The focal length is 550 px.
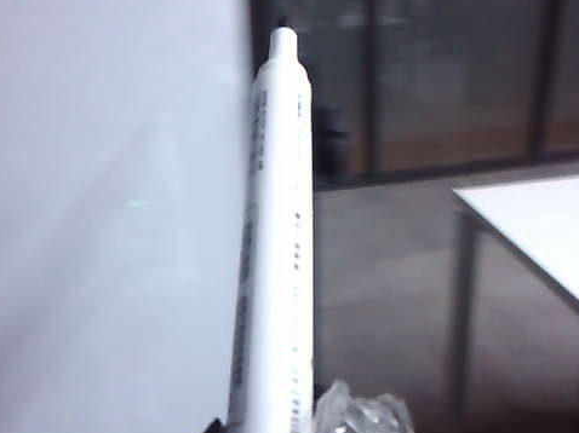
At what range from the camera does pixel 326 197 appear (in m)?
3.162

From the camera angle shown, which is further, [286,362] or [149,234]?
[149,234]

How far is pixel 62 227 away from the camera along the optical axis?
13.02 inches

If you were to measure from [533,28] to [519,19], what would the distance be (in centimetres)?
10.1

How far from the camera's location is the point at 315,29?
9.422 ft

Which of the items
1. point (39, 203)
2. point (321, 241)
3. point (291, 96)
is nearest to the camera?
point (291, 96)

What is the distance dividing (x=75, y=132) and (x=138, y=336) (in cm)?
13.7

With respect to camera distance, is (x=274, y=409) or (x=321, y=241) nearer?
(x=274, y=409)

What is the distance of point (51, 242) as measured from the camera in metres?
0.332

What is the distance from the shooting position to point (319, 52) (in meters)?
2.918

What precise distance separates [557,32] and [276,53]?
3.351 metres

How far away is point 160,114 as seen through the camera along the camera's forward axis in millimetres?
323

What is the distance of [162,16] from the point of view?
30.6 cm

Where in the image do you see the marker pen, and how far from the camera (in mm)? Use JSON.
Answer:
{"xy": [275, 266], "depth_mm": 109}

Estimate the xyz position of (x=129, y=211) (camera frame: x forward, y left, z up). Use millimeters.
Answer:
(337, 96, 3)

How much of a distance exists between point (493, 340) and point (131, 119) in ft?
6.095

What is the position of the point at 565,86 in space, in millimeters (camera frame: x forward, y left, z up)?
(3113, -1595, 755)

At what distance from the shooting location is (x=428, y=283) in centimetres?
226.8
